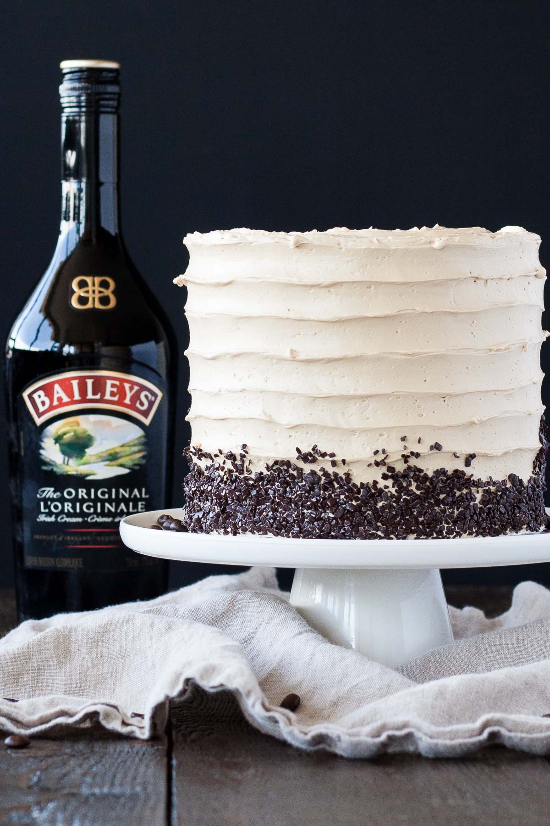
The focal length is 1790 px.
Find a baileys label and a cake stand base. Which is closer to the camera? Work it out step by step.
Baileys label: at (88, 465), depth ≈ 90.7 cm
Cake stand base: at (376, 610), depth ≈ 80.8 cm
Comparison: 80.8 < 90.7
Closer: cake stand base
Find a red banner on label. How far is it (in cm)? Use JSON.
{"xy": [92, 395], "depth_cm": 90.5}
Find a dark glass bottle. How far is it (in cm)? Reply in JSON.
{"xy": [88, 382], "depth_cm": 90.5}
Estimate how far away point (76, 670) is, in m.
0.77
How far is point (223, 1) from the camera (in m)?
1.08
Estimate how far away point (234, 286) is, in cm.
78.5
